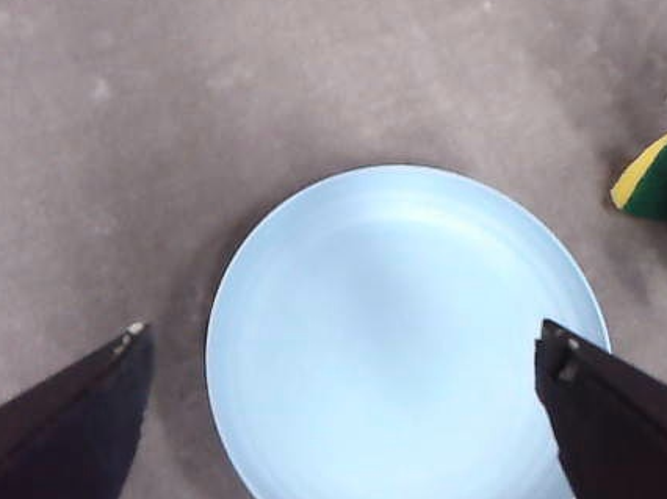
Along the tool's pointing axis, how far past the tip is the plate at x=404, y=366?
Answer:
20.5 cm.
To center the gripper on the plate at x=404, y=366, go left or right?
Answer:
Right.
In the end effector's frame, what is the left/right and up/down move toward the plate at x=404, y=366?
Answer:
Right: 3.1 cm / down: 14.0 cm.
